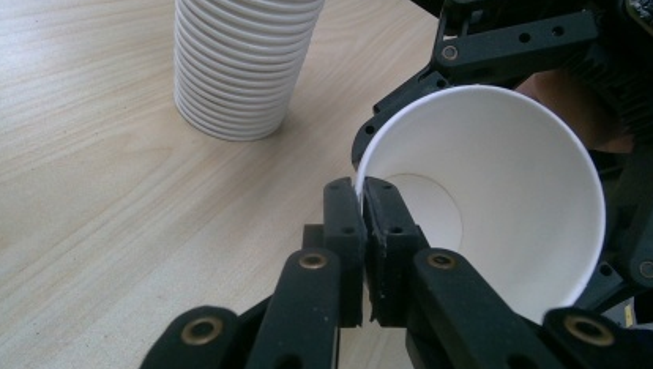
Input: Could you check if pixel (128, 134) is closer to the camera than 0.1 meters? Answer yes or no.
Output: no
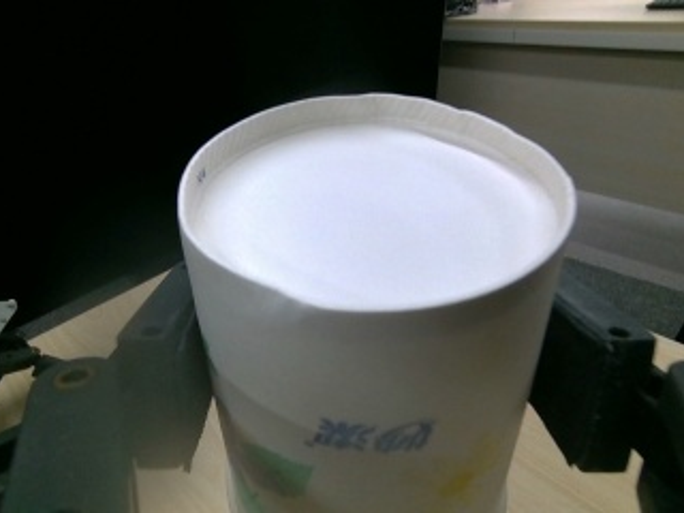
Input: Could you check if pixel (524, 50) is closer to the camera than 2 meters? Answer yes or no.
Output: yes
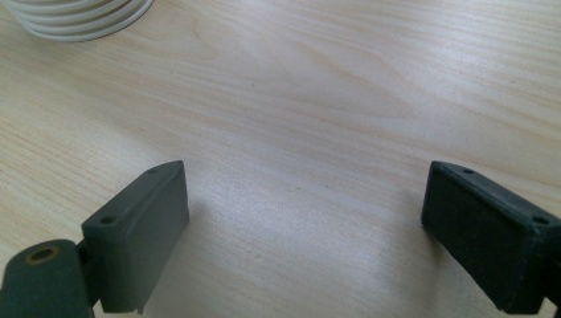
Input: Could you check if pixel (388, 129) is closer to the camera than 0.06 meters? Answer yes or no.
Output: no
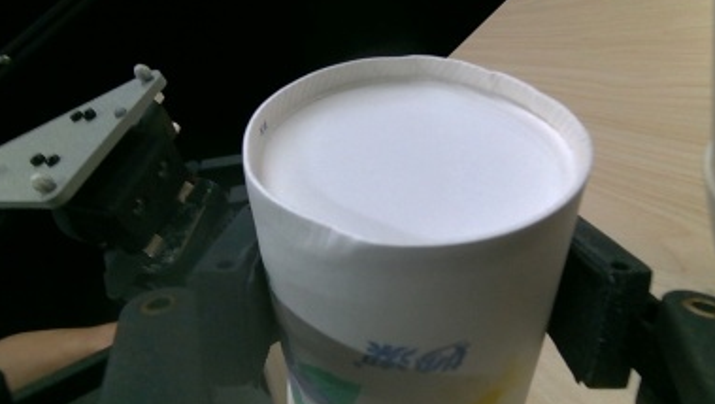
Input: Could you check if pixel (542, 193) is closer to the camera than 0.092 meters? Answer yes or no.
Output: yes
